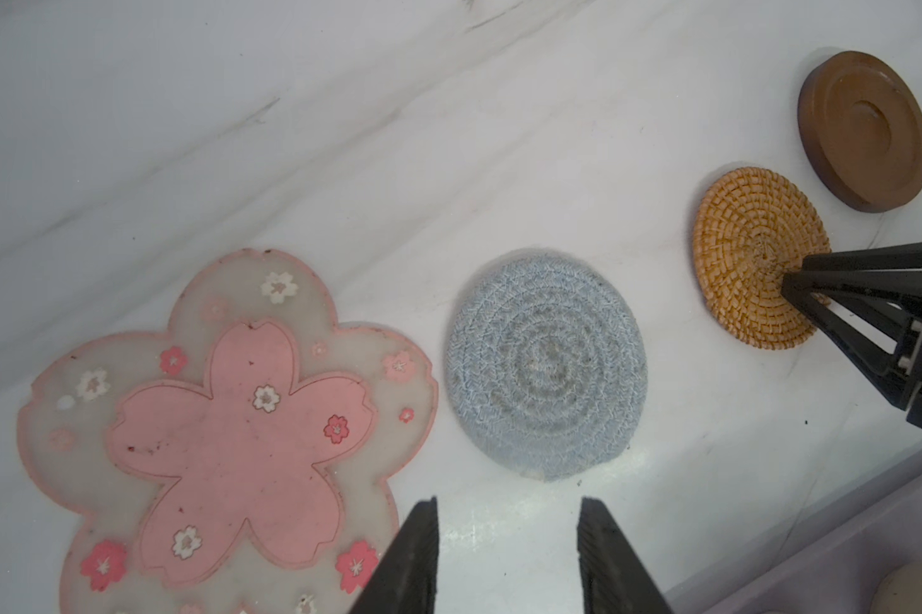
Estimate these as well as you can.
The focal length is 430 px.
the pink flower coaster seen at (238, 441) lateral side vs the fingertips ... Left.
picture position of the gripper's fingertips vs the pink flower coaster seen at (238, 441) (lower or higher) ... Lower.
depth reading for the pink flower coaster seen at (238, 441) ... 7.0 inches.
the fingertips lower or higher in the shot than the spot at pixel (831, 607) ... Higher.
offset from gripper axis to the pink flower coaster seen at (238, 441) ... Left: 4.5 inches and down: 1.8 inches.
